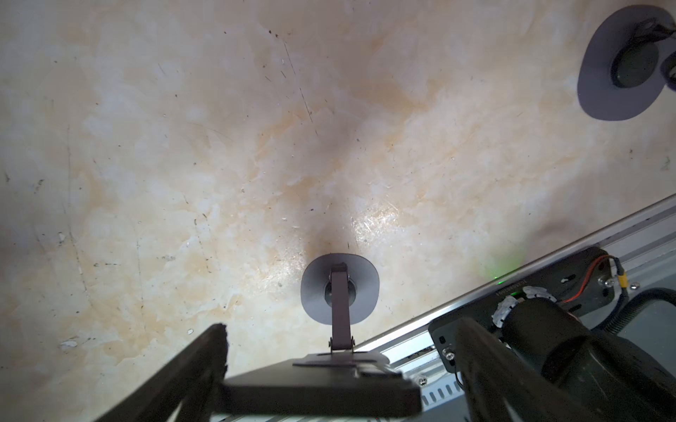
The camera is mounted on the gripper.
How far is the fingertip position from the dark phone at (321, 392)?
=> ~2.3 cm
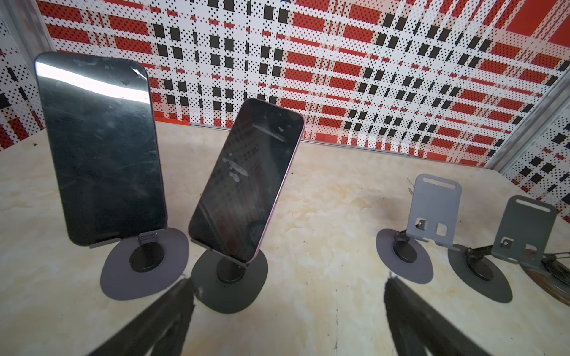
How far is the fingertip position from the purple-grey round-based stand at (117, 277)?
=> ~22.1 cm
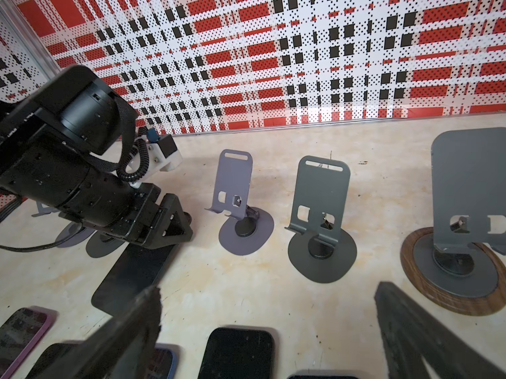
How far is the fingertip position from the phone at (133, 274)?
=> ~30.2 cm
